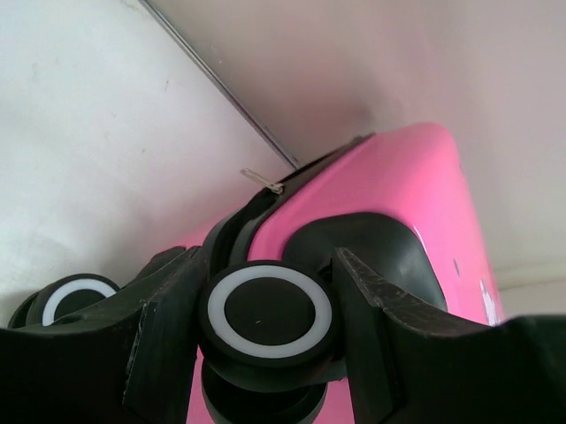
Looking at this photo, would you say the spot at (80, 145) is nearer to the camera than the spot at (367, 18)? Write 1 for yes and 0 for no.
=> 1
How long would a straight line from the spot at (128, 369) to the spot at (80, 145) be?
=> 10.5 inches.
How far is the spot at (128, 369) from me, looking through this camera?
=> 2.8 inches.
How much farther away does the spot at (546, 64) sit than the spot at (243, 268)?
=> 11.1 inches.
